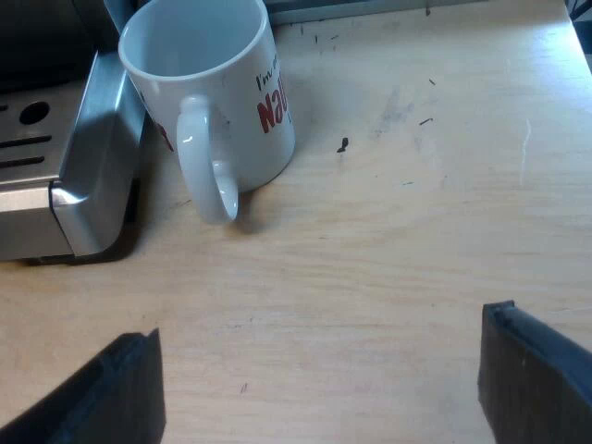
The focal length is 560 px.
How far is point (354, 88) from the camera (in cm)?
39.4
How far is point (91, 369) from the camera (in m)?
0.089
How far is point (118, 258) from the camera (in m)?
0.343
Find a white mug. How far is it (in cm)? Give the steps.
Position in the image: (209, 97)
Edges: (153, 119), (282, 88)
Apparent size = sqrt((282 - 153)**2 + (119 - 88)**2) = 133 px
True size ~ 7.5 cm
Depth = focal length * true size / apparent size = 560 * 7.5 / 133 = 31.6 cm
